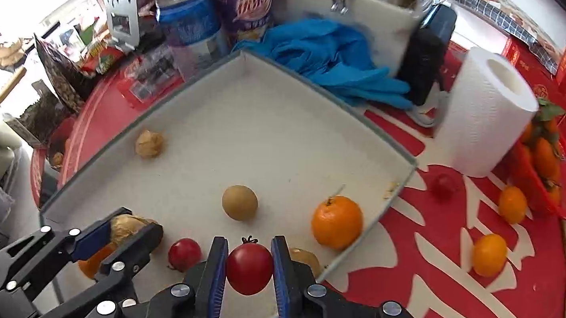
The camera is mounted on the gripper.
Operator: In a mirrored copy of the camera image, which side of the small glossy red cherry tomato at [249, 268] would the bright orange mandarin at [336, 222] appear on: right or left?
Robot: left
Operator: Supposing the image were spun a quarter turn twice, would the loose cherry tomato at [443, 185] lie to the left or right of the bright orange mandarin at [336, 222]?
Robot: left
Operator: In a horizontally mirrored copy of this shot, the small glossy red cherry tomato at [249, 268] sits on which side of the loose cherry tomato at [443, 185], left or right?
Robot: right
